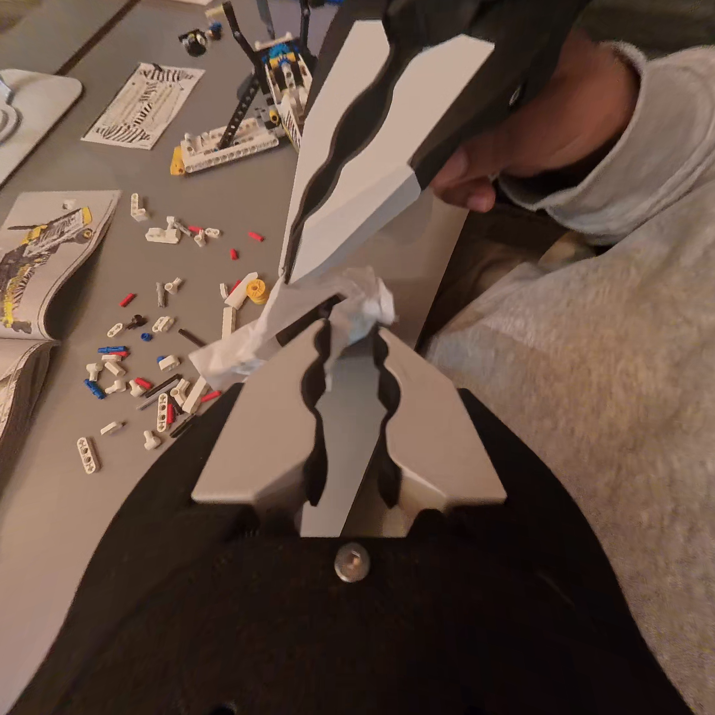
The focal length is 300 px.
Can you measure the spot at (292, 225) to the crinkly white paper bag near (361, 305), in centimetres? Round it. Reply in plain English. As the crow flies, the spot at (292, 225) to the crinkly white paper bag near (361, 305) is 6cm.
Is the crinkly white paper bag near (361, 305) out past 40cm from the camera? No.
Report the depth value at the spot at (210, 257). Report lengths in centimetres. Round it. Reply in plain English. The spot at (210, 257) has a depth from the camera of 29cm.
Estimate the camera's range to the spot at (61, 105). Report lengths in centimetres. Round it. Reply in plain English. In this image, the depth of the spot at (61, 105) is roughly 39cm.
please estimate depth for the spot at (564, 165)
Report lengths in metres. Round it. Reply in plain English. Looking through the camera, the spot at (564, 165) is about 0.16m away.
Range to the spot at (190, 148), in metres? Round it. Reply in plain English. Relative to the camera, the spot at (190, 148) sits at a depth of 0.32m.
